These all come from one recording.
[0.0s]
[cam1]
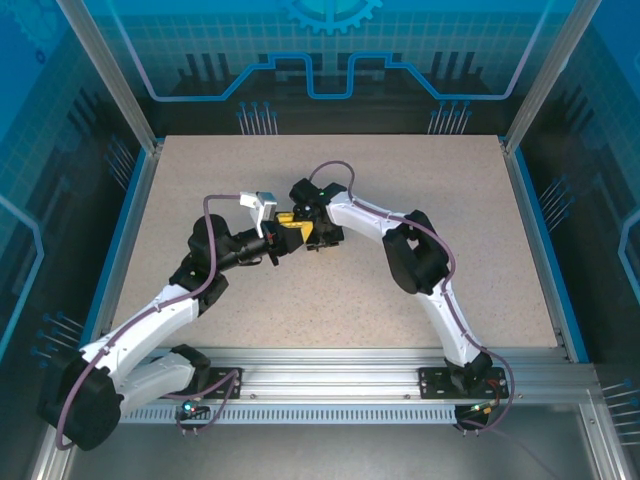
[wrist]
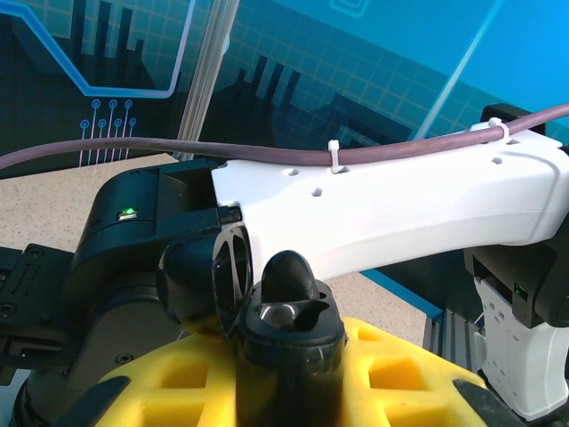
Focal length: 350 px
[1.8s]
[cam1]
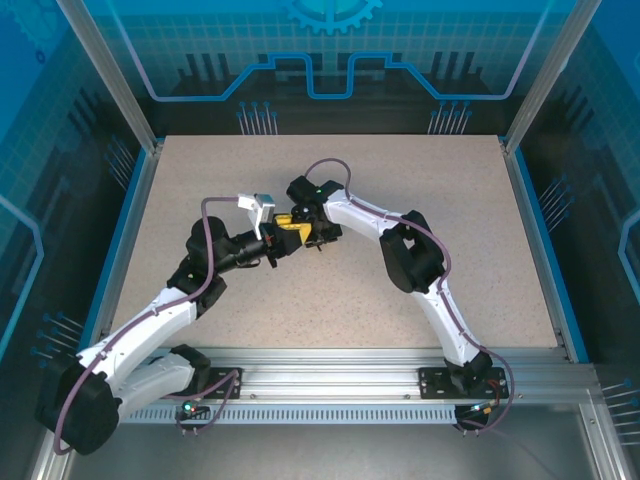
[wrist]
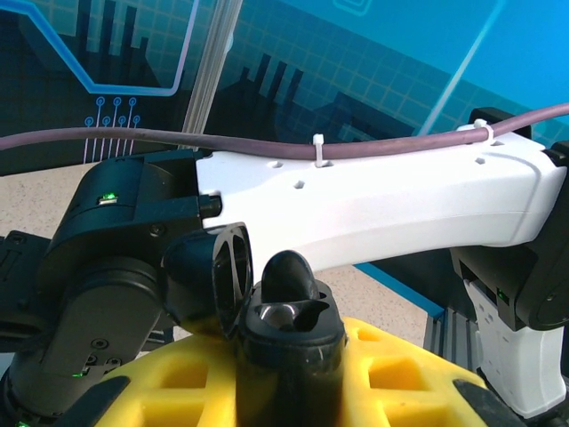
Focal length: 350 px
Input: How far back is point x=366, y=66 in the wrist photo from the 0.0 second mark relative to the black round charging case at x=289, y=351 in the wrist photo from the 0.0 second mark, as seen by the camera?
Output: 24.5 inches
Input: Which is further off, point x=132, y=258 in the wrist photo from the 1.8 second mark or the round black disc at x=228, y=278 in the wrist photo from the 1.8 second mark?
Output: point x=132, y=258 in the wrist photo from the 1.8 second mark
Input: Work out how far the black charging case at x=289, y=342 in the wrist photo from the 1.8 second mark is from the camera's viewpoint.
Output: 2.2 inches
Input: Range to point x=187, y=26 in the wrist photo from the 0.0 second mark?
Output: 28.4 inches
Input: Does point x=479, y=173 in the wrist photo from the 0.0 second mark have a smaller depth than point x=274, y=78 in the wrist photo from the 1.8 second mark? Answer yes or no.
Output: yes
